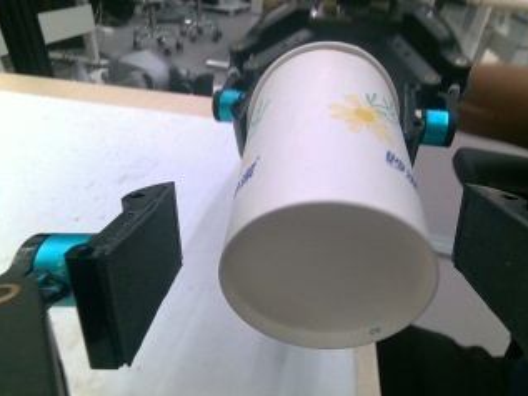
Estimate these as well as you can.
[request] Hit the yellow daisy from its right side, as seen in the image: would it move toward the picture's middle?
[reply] Yes.
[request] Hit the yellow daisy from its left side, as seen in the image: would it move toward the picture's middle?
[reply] No.
